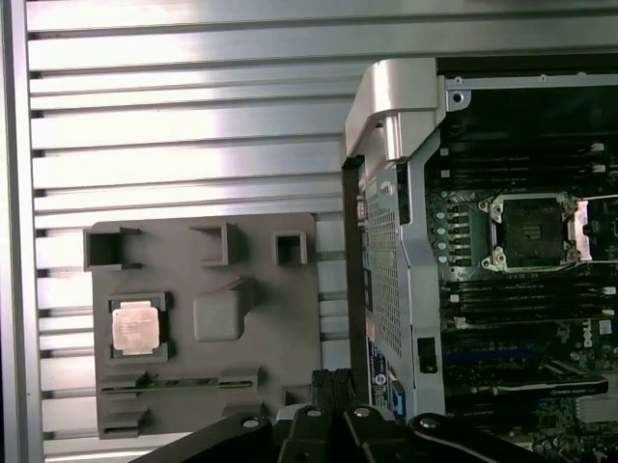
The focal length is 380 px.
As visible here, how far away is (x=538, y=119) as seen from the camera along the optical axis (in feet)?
0.971

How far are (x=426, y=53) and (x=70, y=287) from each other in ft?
1.399

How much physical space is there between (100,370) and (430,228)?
34.6 centimetres

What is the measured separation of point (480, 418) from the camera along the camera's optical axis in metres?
0.359

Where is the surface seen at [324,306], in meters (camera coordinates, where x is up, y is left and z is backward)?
(-0.069, -0.017, -0.380)

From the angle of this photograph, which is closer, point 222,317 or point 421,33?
point 222,317

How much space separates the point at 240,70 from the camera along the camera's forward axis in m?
0.383

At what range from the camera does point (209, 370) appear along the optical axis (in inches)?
14.55

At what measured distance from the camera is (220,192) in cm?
38.0

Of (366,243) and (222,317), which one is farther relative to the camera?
(366,243)

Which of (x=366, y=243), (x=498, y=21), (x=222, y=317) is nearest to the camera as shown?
(x=222, y=317)

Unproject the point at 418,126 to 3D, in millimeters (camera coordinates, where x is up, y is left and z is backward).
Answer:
(63, -63, -217)

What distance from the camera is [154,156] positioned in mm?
379

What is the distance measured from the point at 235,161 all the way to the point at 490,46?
0.935 ft

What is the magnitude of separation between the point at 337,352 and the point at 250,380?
0.291 feet

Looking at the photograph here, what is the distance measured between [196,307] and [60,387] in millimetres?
246

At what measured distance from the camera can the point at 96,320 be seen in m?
0.369

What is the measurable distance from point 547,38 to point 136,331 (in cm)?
50.1

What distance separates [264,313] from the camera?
0.372m

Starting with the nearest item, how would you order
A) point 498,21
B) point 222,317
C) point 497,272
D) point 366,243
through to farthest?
point 222,317 < point 366,243 < point 497,272 < point 498,21

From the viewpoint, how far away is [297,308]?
373 millimetres

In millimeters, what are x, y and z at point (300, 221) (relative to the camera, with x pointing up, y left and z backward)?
(15, 7, -376)
